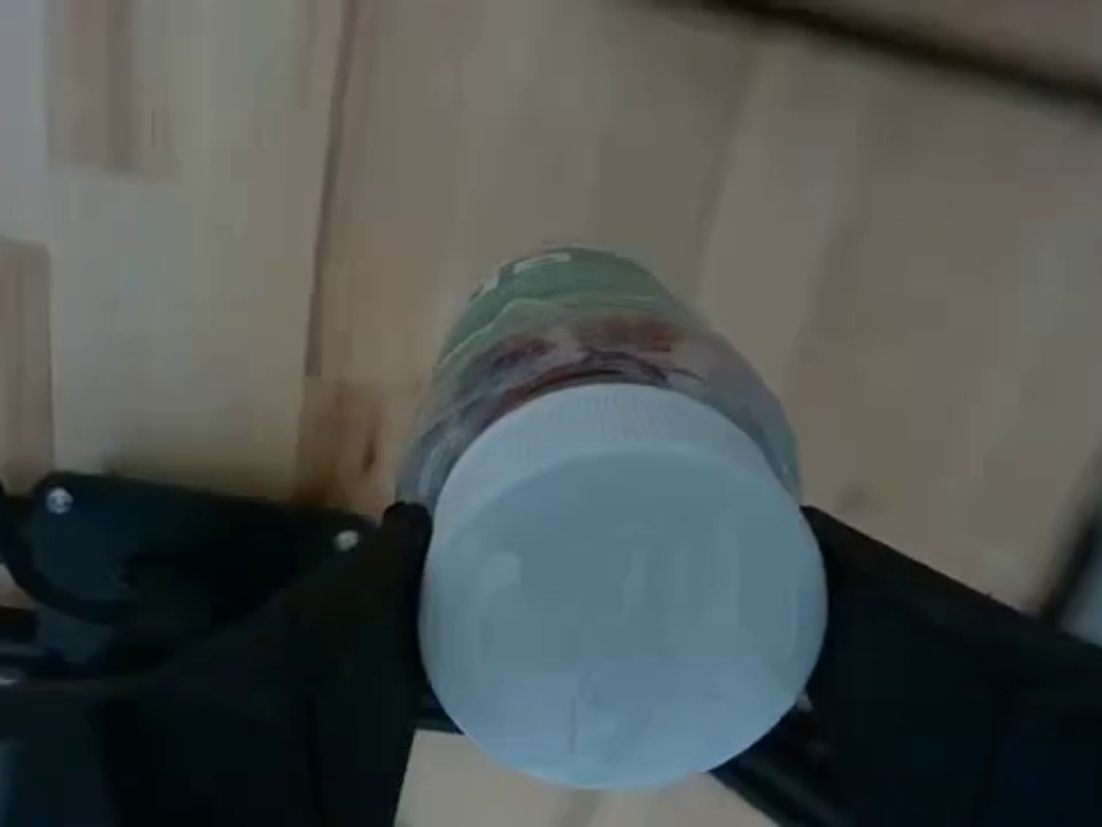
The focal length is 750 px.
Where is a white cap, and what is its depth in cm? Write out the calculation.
Position in the image: (625, 598)
Endpoints: (423, 586), (823, 586)
Size in pixels = 823 − 423 = 400 px
True size ≈ 4.7 cm
Depth = focal length × true size ÷ size in pixels = 750 × 4.7 ÷ 400 = 8.8 cm
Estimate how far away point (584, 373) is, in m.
0.104
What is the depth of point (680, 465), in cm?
8.6
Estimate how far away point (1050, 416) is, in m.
0.315
